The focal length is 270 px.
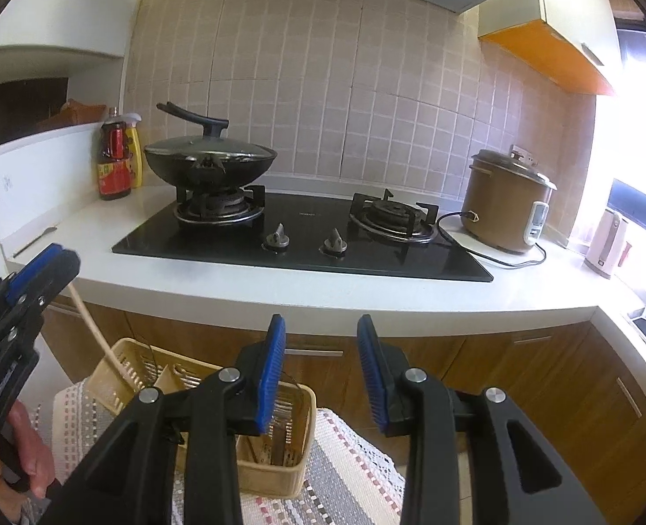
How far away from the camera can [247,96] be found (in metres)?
0.704

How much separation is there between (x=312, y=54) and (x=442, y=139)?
507 millimetres

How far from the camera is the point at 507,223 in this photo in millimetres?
585

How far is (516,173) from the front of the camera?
0.520 metres

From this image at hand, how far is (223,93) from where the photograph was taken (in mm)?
690

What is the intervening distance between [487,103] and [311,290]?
0.928 meters

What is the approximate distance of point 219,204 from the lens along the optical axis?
55.3 centimetres

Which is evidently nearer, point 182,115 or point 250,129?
point 182,115

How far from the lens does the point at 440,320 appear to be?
1.208 feet

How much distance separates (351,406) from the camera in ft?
1.564

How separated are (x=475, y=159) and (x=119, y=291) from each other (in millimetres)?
870

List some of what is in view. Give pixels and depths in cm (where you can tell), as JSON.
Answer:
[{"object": "lidded wok", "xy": [210, 160], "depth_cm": 41.3}, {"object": "white counter", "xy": [368, 290], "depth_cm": 38.9}, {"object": "brown rice cooker", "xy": [505, 202], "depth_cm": 57.3}, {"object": "chopstick", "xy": [93, 330]}, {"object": "kettle", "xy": [606, 244]}, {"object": "black hob", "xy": [302, 242], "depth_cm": 49.4}]

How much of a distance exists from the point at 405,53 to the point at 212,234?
0.792m

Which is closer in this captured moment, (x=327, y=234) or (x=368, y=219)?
(x=327, y=234)

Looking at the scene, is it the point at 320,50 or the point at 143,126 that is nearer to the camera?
the point at 320,50

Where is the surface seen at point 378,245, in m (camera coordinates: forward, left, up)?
(0.524, -0.108, 0.034)

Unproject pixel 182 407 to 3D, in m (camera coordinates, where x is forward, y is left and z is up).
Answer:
(0.065, 0.042, -0.044)

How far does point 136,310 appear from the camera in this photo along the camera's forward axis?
1.105ft
